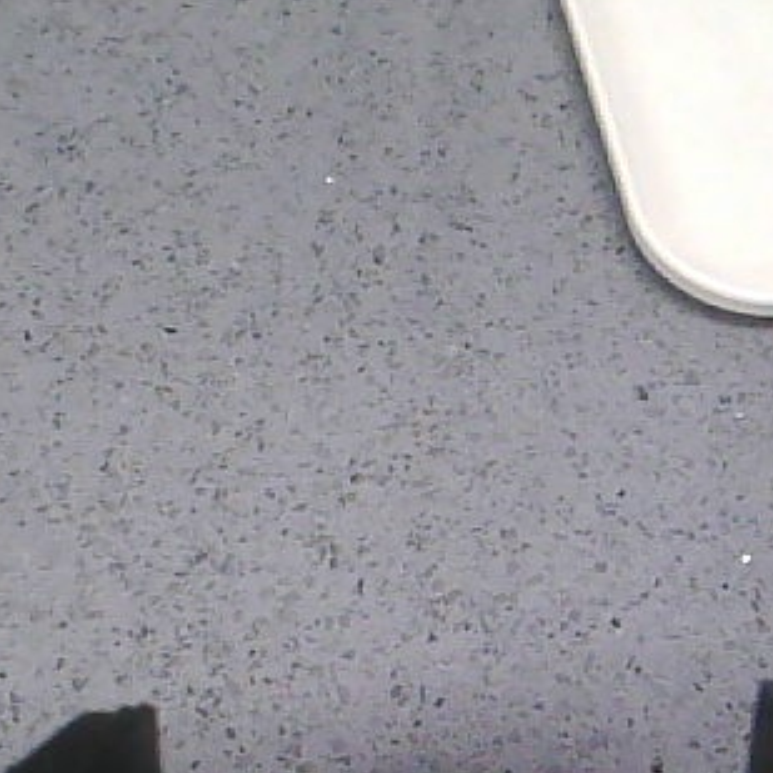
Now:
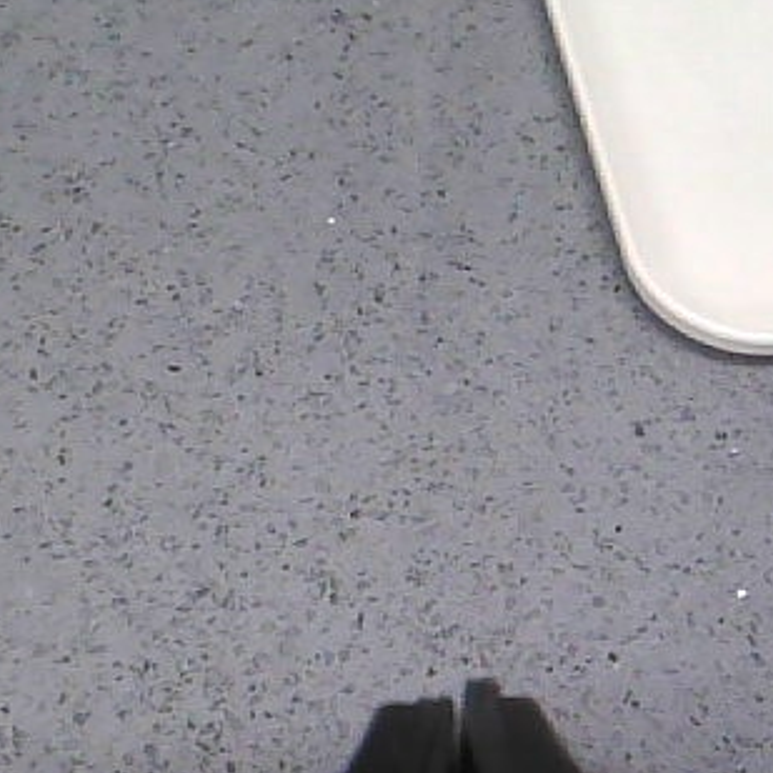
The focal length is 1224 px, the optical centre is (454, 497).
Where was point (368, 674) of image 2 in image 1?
[369, 639]
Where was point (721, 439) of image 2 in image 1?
[725, 403]
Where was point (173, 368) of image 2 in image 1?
[169, 331]
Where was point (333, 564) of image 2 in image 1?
[333, 528]
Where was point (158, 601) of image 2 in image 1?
[156, 566]
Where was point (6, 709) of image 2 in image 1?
[3, 674]
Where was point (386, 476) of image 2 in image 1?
[386, 440]
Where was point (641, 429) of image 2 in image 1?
[645, 392]
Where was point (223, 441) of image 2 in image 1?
[221, 404]
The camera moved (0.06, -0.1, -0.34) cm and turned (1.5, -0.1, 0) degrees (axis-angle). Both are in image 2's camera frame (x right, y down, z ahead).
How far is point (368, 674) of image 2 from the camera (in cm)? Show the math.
Same point in image 1: (369, 639)
Lens distortion: small
Corrected for the turn = (369, 639) rotated by (-1.5, 0.1, 0) degrees = (371, 672)
Parallax in x = 371 - 368 = 3 px, too small to triangulate
Estimated depth ≈ 26.6 cm
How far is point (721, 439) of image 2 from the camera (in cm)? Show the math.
Same point in image 1: (725, 403)
Lens distortion: small
Corrected for the turn = (725, 403) rotated by (-1.5, 0.1, 0) degrees = (727, 435)
Parallax in x = 727 - 721 = 6 px, too small to triangulate
Estimated depth ≈ 29.9 cm
